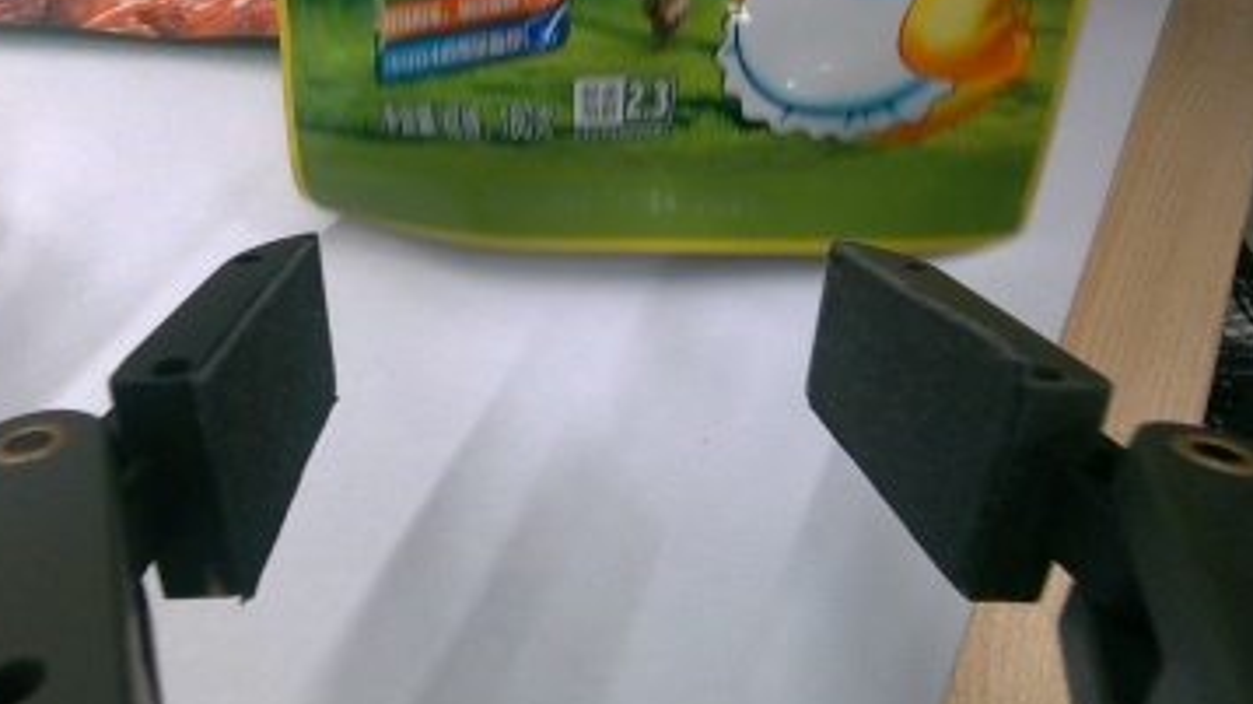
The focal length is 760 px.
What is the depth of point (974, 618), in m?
0.122
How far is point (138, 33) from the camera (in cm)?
20.0
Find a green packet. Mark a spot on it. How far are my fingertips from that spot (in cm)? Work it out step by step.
Where the fingertips would meet: pixel (589, 322), depth ~ 11.2 cm
Green packet: pixel (705, 71), depth ~ 13.8 cm
Ahead = object depth - fingertip depth = 13.8 - 11.2 = 2.6 cm
Right of the fingertips ~ 2.4 cm
Down from the fingertips ~ -4.5 cm
Total distance = sqrt(ahead**2 + right**2 + down**2) = sqrt(2.6**2 + 2.4**2 + (-4.5)**2) = 5.7 cm
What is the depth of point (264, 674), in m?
0.122
